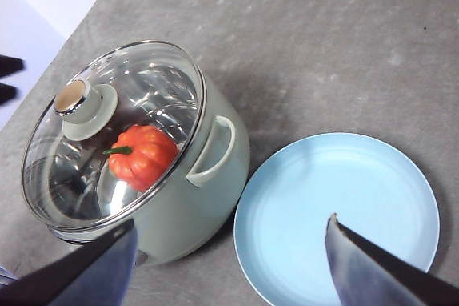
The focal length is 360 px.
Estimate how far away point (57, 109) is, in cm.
36.6
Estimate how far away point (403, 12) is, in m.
0.48
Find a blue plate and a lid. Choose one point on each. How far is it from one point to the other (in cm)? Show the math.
Blue plate: at (352, 175), depth ~ 39.3 cm
Lid: at (146, 82), depth ~ 46.8 cm
Offset across the image ~ 26.8 cm
Depth offset = 46.8 - 39.3 = 7.5 cm
Total distance = sqrt(offset across the image**2 + depth offset**2) = sqrt(26.8**2 + 7.5**2) = 27.8 cm
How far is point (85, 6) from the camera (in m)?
1.28
